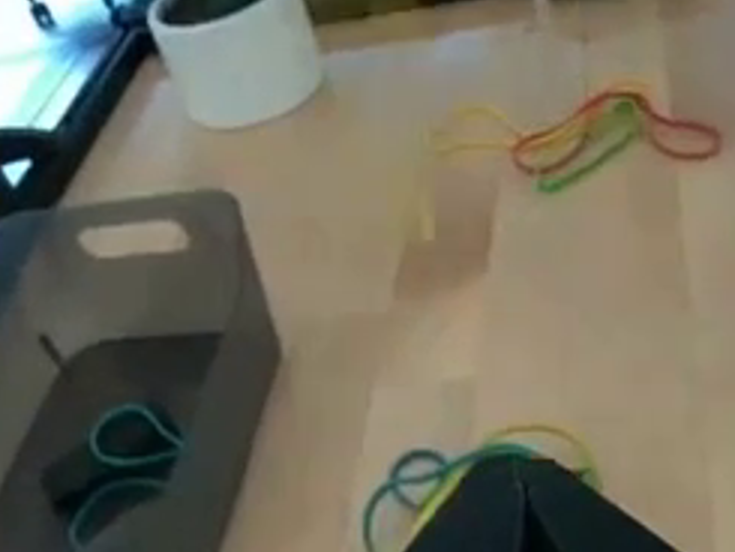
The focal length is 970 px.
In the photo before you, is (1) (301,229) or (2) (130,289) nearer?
(2) (130,289)

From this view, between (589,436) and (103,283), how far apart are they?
9.91 inches

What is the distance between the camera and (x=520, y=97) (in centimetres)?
58.9

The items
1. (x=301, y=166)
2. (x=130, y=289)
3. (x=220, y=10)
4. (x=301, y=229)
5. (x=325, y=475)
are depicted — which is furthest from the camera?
(x=220, y=10)

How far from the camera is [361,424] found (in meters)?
0.425

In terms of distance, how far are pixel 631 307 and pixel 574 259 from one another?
45mm

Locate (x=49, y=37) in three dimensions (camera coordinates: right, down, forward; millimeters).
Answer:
(-1045, -783, 3281)

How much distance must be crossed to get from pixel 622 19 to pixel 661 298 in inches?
10.29

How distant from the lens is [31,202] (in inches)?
24.59

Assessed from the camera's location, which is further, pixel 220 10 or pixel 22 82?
pixel 22 82

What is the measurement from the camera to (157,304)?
1.611 feet

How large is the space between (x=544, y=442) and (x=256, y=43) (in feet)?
1.128

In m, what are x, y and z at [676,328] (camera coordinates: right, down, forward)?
(0.135, 0.023, 0.419)

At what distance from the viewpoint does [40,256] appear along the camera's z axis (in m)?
0.482

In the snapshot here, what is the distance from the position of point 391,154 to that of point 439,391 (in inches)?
7.75

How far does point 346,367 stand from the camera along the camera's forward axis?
455 mm

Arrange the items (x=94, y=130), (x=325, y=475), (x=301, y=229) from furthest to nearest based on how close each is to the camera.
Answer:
1. (x=94, y=130)
2. (x=301, y=229)
3. (x=325, y=475)

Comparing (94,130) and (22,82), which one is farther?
(22,82)

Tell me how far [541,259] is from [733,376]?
117 mm

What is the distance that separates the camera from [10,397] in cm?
47.2

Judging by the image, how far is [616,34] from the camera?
0.617 m

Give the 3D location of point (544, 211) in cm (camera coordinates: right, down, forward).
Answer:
(9.2, -3.3, 50.4)

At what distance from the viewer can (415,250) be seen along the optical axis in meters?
0.506
